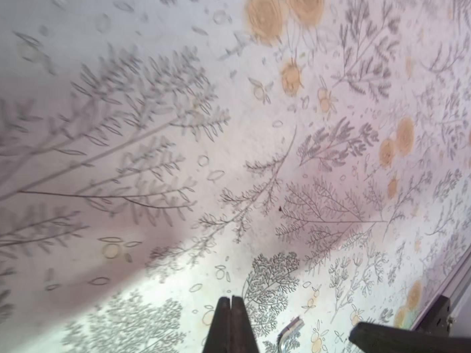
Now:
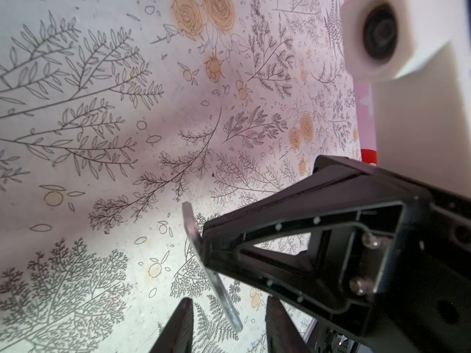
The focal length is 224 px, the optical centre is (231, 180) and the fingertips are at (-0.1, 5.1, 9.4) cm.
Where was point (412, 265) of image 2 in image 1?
out of view
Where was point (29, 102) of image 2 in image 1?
[89, 151]
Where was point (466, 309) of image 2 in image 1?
out of view
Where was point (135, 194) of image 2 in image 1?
[192, 239]
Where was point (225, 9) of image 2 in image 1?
out of view
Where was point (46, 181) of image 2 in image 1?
[104, 233]
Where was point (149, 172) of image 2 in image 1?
[208, 213]
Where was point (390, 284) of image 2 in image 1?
out of view
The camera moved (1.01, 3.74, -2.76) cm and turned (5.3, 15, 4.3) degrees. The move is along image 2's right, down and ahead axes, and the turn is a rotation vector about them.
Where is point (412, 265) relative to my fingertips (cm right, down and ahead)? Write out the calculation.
Match in image 1: out of view, so can't triangulate
Depth ≈ 9.1 cm
Right of the camera ≈ 7.4 cm
Down from the camera ≈ 3.2 cm
Offset = (right, down, depth) - fingertips = (7.4, 3.2, 9.1) - (-0.1, 5.1, 9.4) = (7.5, -1.9, -0.3) cm
Between the fingers? no
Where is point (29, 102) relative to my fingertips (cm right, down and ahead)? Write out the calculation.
Match in image 1: (89, 151)
Lens distortion: small
Without the rotation = (89, 151) rotated by (-5.3, -15, -4.3) degrees = (-12, 183)
Shift in y = 183 - 102 = 81 px
Pixels from centre = 183 - 180 = 3 px
Depth = (focal length * move down - pixels from centre * move ahead) / shift = (224 * 3.74 - 3 * (-2.76)) / 81 = (837.76 - (-8.28)) / 81 = 846.04 / 81 = 10.4 cm
Right of the camera ≈ -9.4 cm
Down from the camera ≈ -3.4 cm
Offset = (right, down, depth) - fingertips = (-9.4, -3.4, 10.4) - (-0.1, 5.1, 9.4) = (-9.3, -8.5, 1.0) cm
Between the fingers? no
